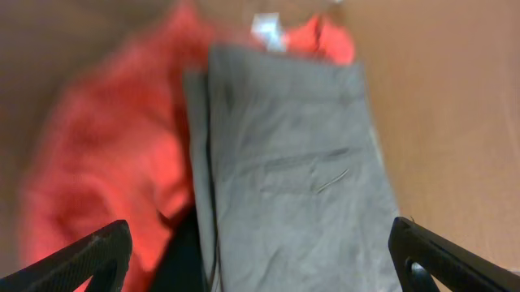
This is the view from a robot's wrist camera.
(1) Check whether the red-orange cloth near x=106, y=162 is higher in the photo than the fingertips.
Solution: Yes.
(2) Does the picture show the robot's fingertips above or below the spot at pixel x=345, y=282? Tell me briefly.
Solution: In the picture, the robot's fingertips are above the spot at pixel x=345, y=282.
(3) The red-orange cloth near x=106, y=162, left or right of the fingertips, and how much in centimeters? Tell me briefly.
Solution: Around 9.0 cm to the left.
